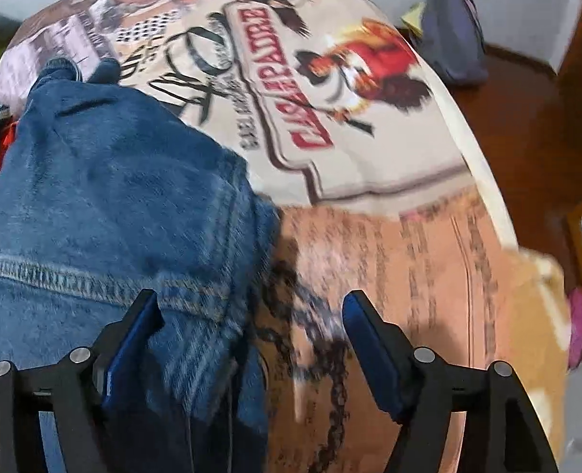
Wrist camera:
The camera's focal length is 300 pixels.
- Locate the bedspread and estimate the distance from the camera (millimetres).
- [380, 239], 186 millimetres
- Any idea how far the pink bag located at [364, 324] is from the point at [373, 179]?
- pink bag not found
